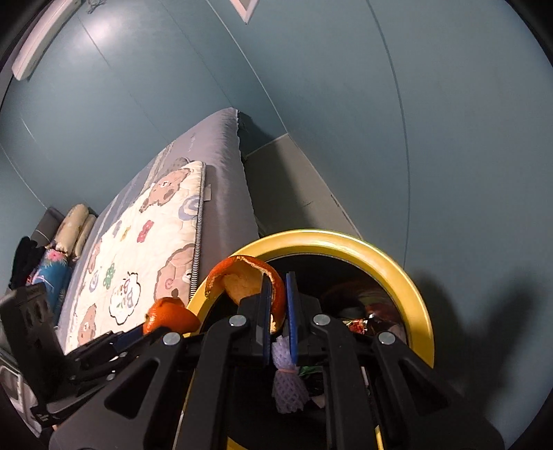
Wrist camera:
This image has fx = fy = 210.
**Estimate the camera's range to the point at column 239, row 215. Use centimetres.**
around 57.3 cm

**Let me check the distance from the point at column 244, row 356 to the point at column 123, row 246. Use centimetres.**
around 70.7 cm

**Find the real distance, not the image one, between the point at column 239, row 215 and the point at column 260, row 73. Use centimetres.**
around 100.6 cm

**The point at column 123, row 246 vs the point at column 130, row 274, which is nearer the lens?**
the point at column 130, row 274

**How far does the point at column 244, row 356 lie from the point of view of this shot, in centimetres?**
around 6.7 cm

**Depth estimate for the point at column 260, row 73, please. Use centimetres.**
around 104.8 cm

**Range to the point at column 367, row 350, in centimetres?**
around 7.0 cm

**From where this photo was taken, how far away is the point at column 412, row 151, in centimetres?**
around 19.4 cm

